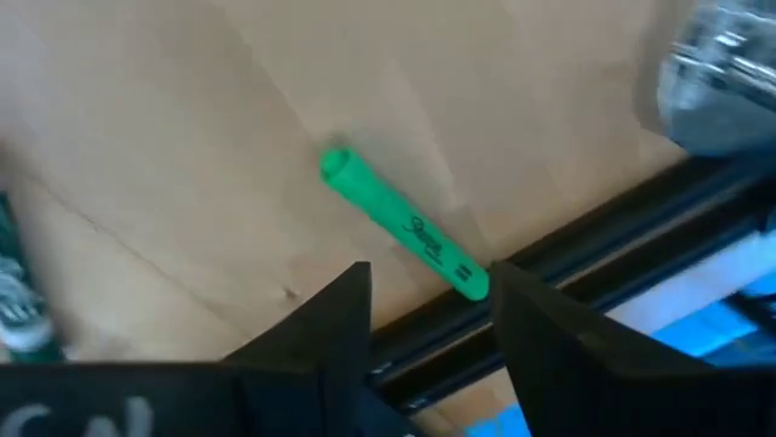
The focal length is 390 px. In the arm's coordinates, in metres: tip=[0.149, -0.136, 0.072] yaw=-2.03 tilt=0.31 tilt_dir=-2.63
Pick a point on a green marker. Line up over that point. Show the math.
Green marker: at (404, 240)
Going straight down, the gripper lands at: (365, 172)
Gap right in the picture ≈ 0.019 m
Gap up in the picture ≈ -0.040 m
Picture right, in the arm's axes = (cos(yaw), sin(yaw)) = (cos(-2.03), sin(-2.03)) = (-0.443, -0.896)
Picture up, in the arm's axes = (-sin(yaw), cos(yaw)) = (0.896, -0.443)
Move = gap right × picture right + gap up × picture up = 0.019 × (-0.443, -0.896) + (-0.040) × (0.896, -0.443) = (-0.044, 0.001) m
Target = tip + move = (0.149, -0.136) + (-0.044, 0.001) = (0.105, -0.135) m
Length of the move = √((-0.044)² + 0.001²) = 0.044 m
Already lined up (within 0.02 m)? 0.044 ≥ 0.02, so no
